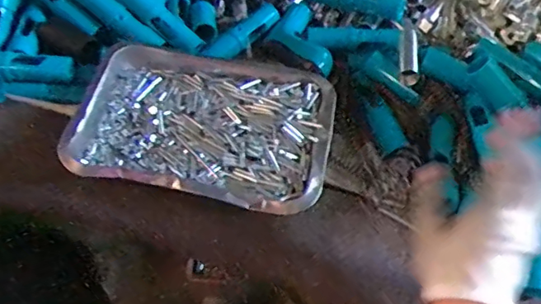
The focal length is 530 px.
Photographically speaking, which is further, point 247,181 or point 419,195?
point 247,181

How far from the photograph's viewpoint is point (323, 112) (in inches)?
22.04

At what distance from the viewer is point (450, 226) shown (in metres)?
0.397

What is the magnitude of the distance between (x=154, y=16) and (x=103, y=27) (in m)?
0.060

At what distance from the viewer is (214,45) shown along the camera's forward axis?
65.4 centimetres

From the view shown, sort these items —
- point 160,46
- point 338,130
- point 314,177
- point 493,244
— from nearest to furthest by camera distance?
1. point 493,244
2. point 314,177
3. point 338,130
4. point 160,46

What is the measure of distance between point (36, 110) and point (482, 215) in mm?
467

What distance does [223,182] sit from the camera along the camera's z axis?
0.526 m

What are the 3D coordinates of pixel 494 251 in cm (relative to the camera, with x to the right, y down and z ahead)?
(15.9, 7.1, 37.9)

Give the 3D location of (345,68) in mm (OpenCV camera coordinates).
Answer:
(87, -96, 616)

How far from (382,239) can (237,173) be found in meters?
0.155

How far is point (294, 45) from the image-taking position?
64.3 centimetres

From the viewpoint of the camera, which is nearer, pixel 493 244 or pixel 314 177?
pixel 493 244

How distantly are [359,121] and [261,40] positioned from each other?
0.185 metres

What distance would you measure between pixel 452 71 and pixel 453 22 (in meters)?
0.124

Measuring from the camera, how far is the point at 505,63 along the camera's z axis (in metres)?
0.593

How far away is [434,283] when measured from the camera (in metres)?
0.391

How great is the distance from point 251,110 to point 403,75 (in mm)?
179

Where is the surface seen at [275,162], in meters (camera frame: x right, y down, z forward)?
(0.005, 0.010, 0.537)

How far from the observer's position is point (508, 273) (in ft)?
1.265

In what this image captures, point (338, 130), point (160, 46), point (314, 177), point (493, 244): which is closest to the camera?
point (493, 244)

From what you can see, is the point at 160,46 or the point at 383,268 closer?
the point at 383,268

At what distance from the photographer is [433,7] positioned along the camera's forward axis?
27.57 inches
